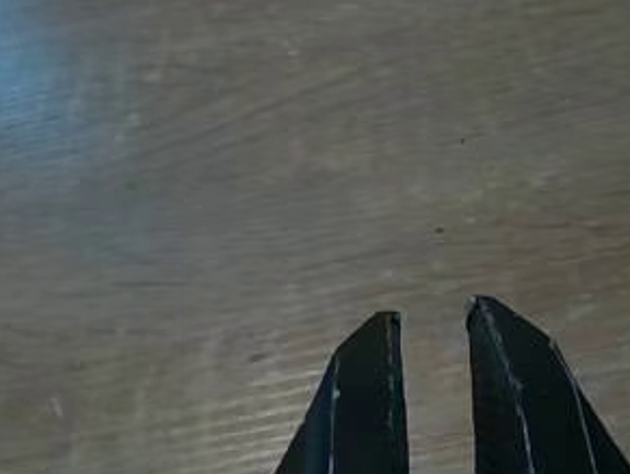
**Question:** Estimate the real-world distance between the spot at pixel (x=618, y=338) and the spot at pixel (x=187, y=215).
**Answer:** 11.6 centimeters

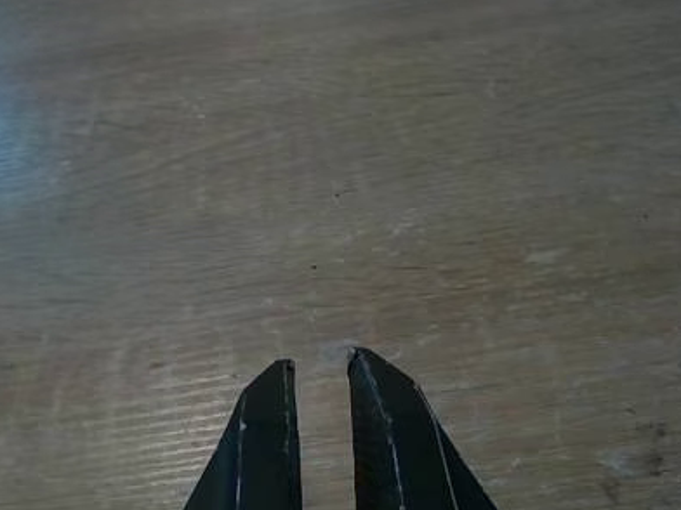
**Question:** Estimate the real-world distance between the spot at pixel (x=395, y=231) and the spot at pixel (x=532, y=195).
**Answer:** 4.3 centimeters

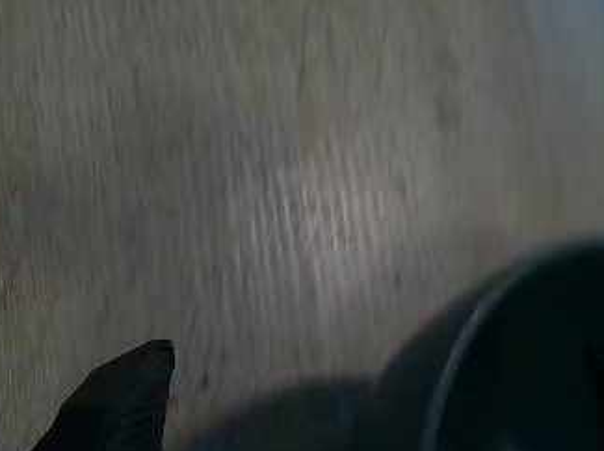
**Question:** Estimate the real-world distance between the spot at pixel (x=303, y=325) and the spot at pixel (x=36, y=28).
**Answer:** 7.8 centimeters

